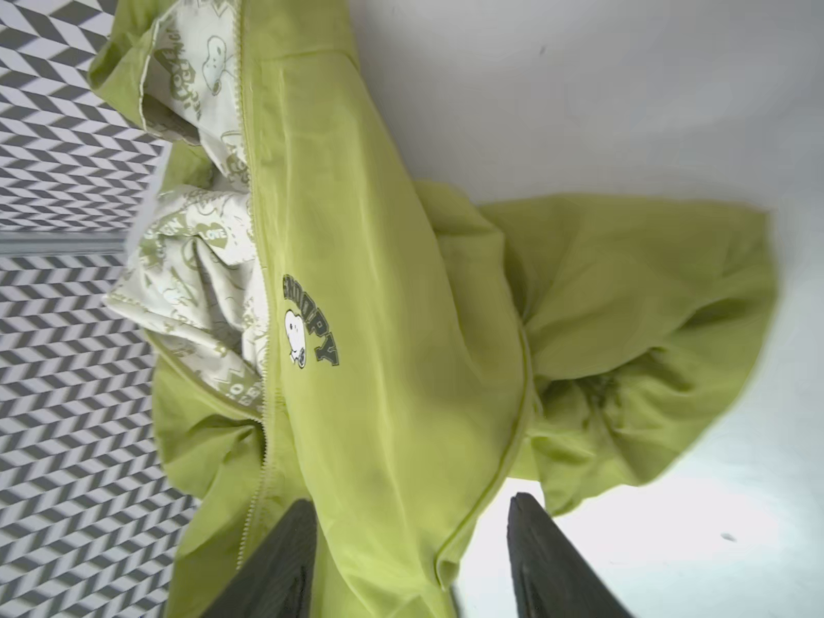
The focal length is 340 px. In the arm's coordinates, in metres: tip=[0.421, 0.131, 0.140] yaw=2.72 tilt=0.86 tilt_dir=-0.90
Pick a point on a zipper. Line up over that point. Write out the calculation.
Zipper: at (254, 160)
Spot straight below the gripper: (384, 517)
Error right in the image ~ -0.121 m
Error up in the image ~ 0.119 m
Image right, in the arm's axes = (cos(yaw), sin(yaw)) = (cos(2.72), sin(2.72)) = (-0.912, 0.409)
Image up, in the arm's axes = (-sin(yaw), cos(yaw)) = (-0.409, -0.912)
Move = error right * image right + error up * image up = -0.121 * (-0.912, 0.409) + 0.119 * (-0.409, -0.912) = (0.062, -0.158) m
Target = tip + move = (0.421, 0.131) + (0.062, -0.158) = (0.483, -0.027) m
Length of the move = sqrt(0.062**2 + (-0.158)**2) = 0.170 m
Lined up before moving (within 0.02 m)? 0.170 >= 0.02, so no
